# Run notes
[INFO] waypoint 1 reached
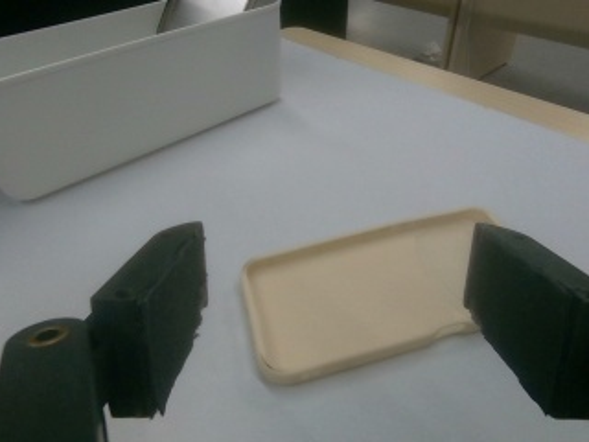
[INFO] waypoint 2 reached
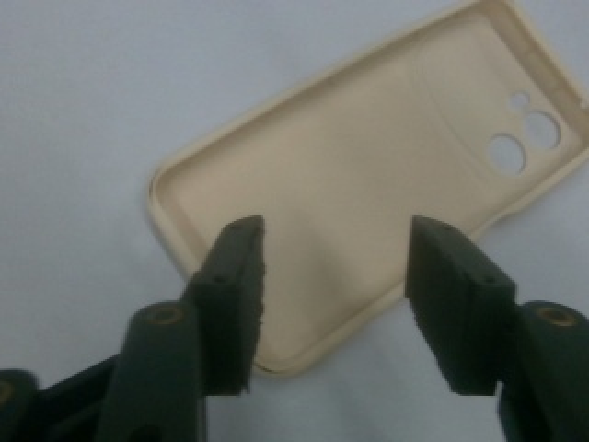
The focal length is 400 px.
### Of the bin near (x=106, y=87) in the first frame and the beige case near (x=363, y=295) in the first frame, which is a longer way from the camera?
That's the bin.

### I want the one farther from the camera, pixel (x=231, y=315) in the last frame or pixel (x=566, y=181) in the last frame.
Pixel (x=566, y=181) in the last frame is deeper.

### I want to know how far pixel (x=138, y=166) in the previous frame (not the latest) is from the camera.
Pixel (x=138, y=166) in the previous frame (not the latest) sits about 34.3 cm away.

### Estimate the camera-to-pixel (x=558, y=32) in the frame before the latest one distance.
Around 138.0 cm.

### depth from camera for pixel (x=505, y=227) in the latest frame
About 15.3 cm.

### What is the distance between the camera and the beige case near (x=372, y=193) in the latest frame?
14.9 cm.

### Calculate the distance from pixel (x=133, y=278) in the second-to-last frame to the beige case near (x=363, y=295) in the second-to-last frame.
It comes to 17.5 cm.

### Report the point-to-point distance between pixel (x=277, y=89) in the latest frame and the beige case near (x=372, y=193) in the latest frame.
Around 5.4 cm, point to point.

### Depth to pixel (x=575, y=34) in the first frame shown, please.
Depth: 134.2 cm.

